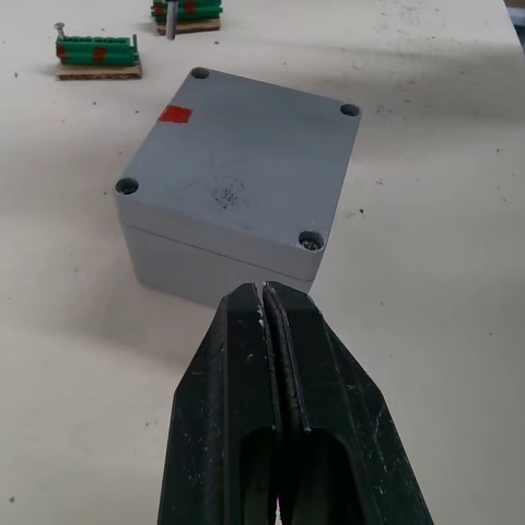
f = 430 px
The breadth of the lid is about 7 centimetres.
